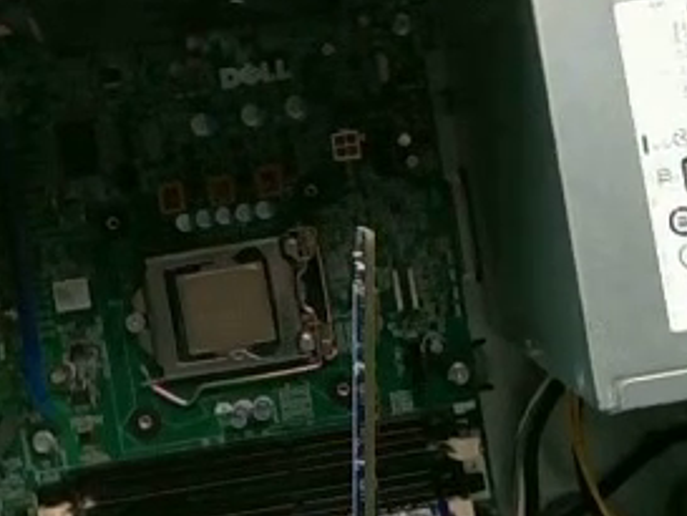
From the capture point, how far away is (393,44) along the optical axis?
0.370 meters

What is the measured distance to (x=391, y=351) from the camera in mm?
371

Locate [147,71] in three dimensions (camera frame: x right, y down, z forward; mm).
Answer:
(-73, -70, 366)

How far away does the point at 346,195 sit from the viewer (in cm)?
37.2

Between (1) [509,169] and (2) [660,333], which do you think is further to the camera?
(1) [509,169]

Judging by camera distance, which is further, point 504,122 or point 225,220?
point 225,220

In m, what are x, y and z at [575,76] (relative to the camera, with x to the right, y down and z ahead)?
(0.053, -0.042, 0.231)

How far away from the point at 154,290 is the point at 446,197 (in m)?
0.113

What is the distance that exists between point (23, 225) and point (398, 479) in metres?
0.167

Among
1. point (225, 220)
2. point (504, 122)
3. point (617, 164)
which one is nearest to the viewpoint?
point (617, 164)

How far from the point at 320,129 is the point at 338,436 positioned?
114mm

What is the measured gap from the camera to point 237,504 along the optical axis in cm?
37.1

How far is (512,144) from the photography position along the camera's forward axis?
0.284 metres

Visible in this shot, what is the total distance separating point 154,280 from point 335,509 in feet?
0.349

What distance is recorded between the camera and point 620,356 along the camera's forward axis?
23.5 cm

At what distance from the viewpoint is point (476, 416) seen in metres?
0.376

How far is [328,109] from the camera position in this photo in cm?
37.0
